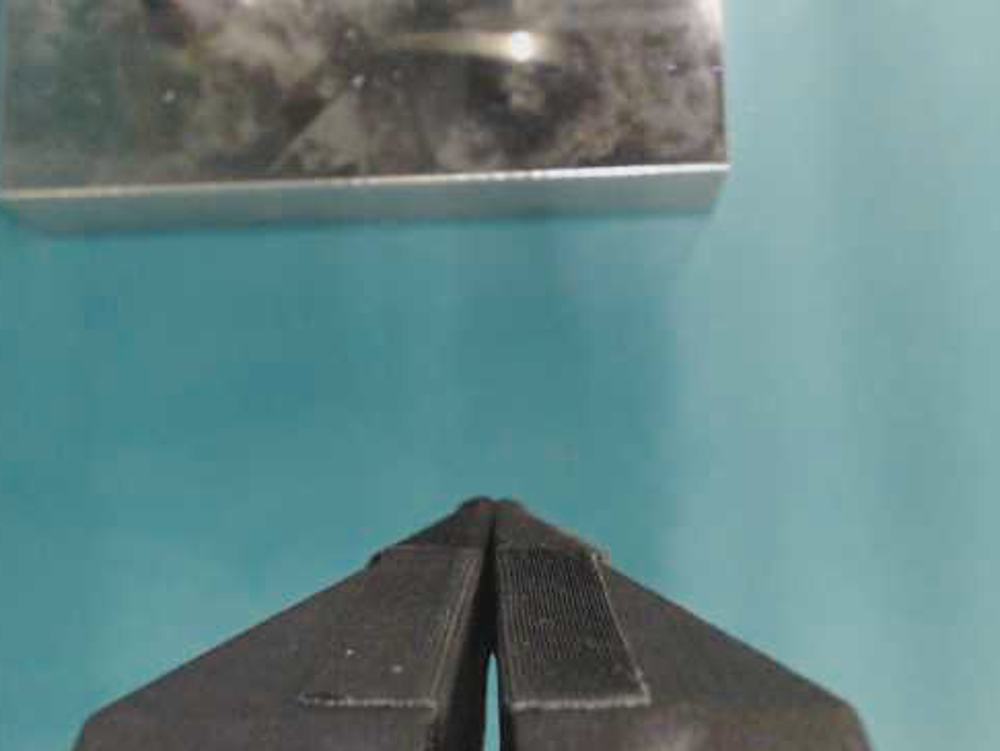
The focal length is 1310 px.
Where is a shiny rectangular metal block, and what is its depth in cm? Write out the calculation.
Location: (149, 112)
Edges: (3, 115), (723, 115)
Span in the image = 723 - 3 = 720 px
True span ≈ 14.6 cm
Depth = focal length * true span / span in the image = 1310 * 14.6 / 720 = 26.6 cm
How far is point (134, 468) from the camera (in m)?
0.28
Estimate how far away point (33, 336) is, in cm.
28.2
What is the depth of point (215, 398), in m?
0.28
